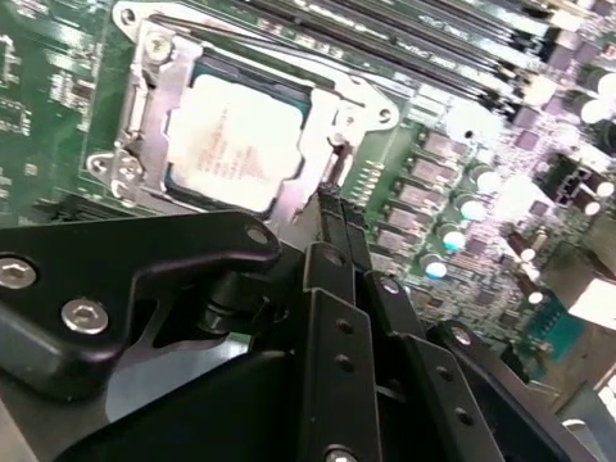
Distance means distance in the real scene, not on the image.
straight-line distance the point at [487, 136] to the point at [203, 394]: 15.5 cm
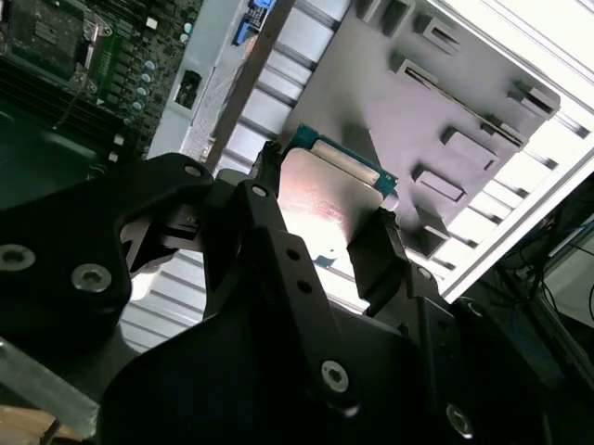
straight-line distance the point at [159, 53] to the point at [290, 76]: 12.0 cm
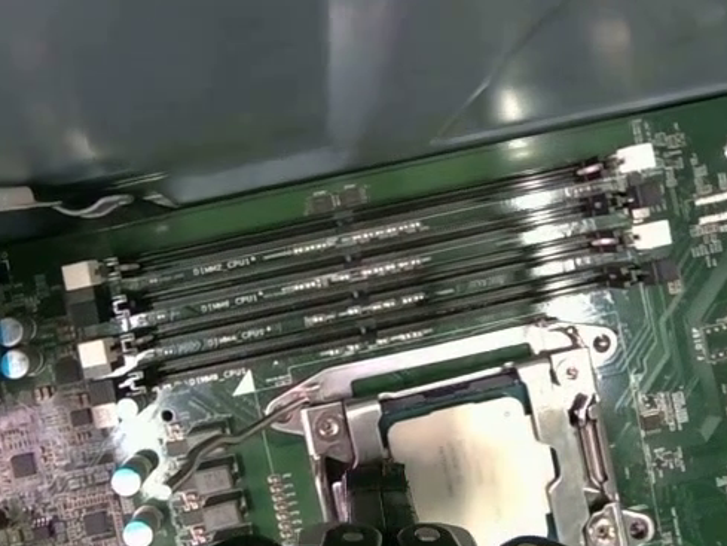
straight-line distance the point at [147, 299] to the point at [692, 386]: 15.9 cm
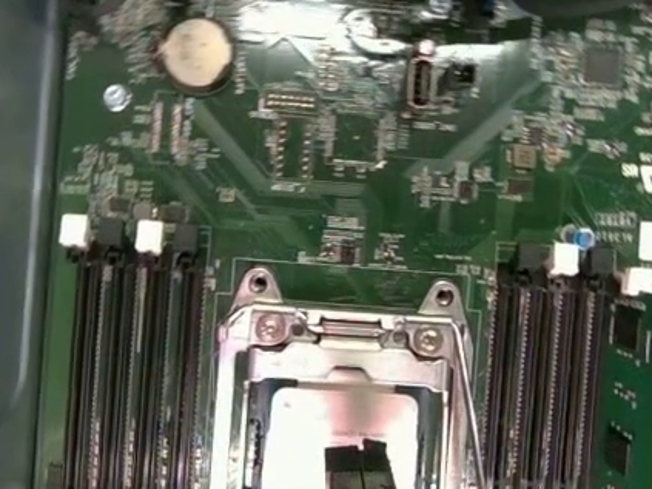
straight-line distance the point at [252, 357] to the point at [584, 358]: 9.9 cm
